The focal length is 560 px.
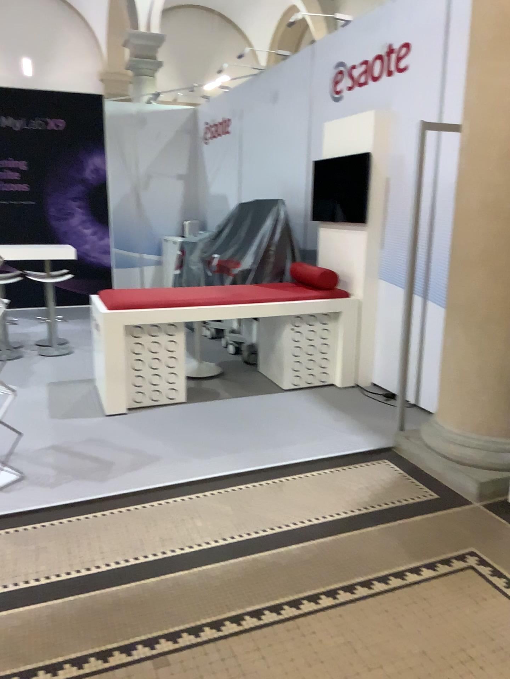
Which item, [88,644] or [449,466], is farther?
[449,466]

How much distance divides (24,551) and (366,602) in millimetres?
1450

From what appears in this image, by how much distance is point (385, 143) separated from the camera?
4246 mm

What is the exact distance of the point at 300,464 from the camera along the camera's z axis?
3.30 metres

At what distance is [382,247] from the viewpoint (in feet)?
14.5

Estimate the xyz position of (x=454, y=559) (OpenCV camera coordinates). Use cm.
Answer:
(85, 97, 240)

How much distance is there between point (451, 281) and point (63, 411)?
278 centimetres

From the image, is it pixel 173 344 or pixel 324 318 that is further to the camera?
pixel 324 318

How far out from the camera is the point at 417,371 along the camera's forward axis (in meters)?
3.47

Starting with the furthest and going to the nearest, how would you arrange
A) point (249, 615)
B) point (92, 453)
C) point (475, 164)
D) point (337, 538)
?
point (92, 453) > point (475, 164) > point (337, 538) > point (249, 615)

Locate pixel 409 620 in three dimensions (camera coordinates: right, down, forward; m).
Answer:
(0.57, 1.06, 2.06)

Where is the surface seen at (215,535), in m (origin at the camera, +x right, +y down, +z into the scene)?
(-0.18, 0.92, 2.56)

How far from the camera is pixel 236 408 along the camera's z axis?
4160 mm

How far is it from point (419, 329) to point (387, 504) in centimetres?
117

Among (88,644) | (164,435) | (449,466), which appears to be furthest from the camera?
(164,435)

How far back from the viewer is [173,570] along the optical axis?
2.32 meters

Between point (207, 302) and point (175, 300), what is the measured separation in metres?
0.25

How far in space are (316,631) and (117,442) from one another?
75.5 inches

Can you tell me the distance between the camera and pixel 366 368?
15.5ft

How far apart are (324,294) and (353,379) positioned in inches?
31.6

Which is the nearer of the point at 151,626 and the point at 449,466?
the point at 151,626

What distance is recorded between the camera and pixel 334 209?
15.1 feet

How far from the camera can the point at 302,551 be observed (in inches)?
97.4
